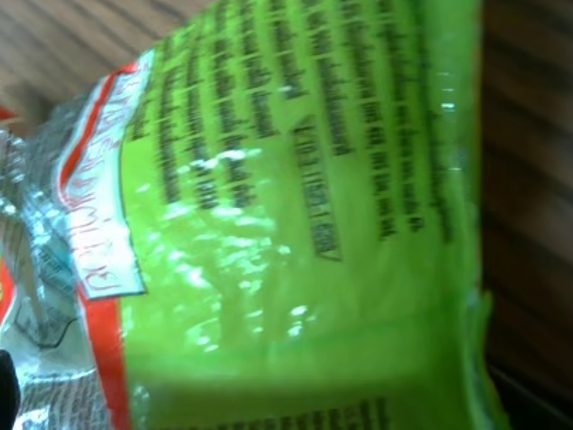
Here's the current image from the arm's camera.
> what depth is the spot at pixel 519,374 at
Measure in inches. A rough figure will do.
I'd say 4 in.
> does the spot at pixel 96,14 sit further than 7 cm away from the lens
Yep.
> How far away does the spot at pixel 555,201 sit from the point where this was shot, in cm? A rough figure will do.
That's 9 cm.
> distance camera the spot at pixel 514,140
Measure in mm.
89 mm, roughly.
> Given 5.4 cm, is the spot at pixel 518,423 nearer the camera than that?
Nope.
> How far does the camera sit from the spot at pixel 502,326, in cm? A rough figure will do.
10 cm or so.
